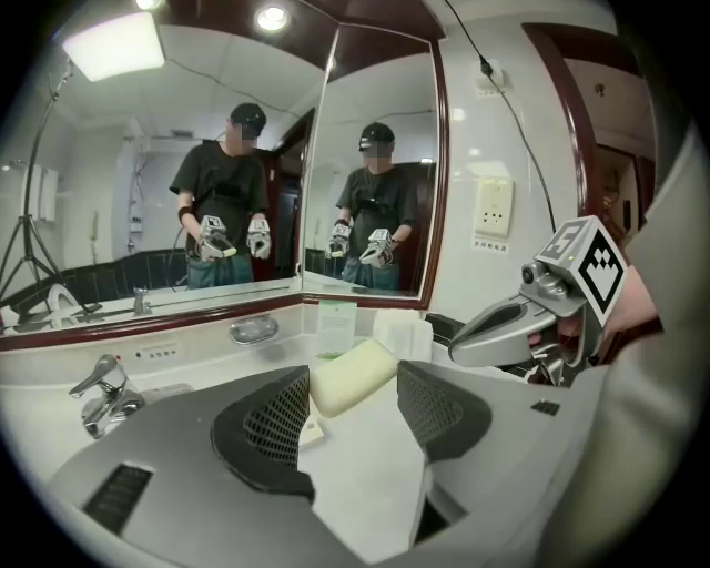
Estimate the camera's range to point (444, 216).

approximately 42.8 centimeters

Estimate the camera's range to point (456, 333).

approximately 43.0 centimeters

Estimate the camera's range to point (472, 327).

approximately 15.7 centimeters

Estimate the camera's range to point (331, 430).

approximately 21.7 centimeters

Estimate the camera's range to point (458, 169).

approximately 37.0 centimeters

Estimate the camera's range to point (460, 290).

approximately 42.0 centimeters

